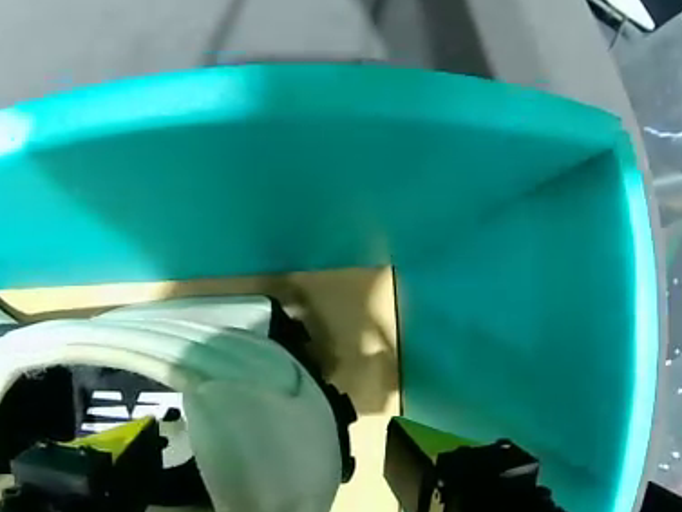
what is distance of the spot at pixel (x=268, y=11) to the camera
Give it in centimetres. Round it. Format: JSON
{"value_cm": 20}
Please report the distance between the lens and the spot at pixel (x=125, y=205). Give it in centimetres. Round it. Format: JSON
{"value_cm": 7}
Tell me the distance from the camera to the spot at pixel (x=514, y=228). Give it in centimetres. Round it. Format: JSON
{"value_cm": 9}
Looking at this photo, what's the depth of the spot at pixel (x=368, y=304) (centimetres)? Round it. Format: JSON
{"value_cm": 18}
